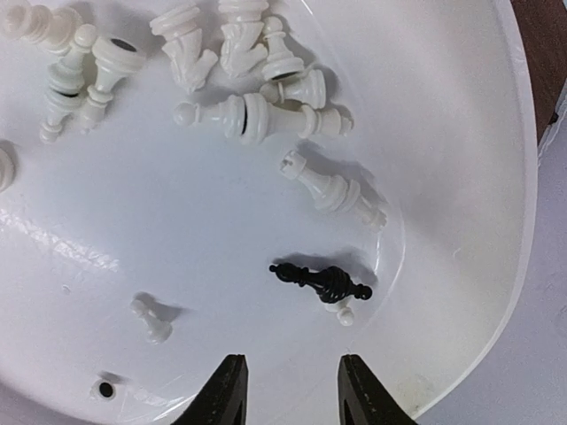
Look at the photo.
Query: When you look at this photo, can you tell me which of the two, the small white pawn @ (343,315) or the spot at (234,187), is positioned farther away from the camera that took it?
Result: the small white pawn @ (343,315)
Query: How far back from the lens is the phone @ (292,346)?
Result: not in frame
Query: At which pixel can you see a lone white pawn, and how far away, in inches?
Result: (152,321), 5.6 inches
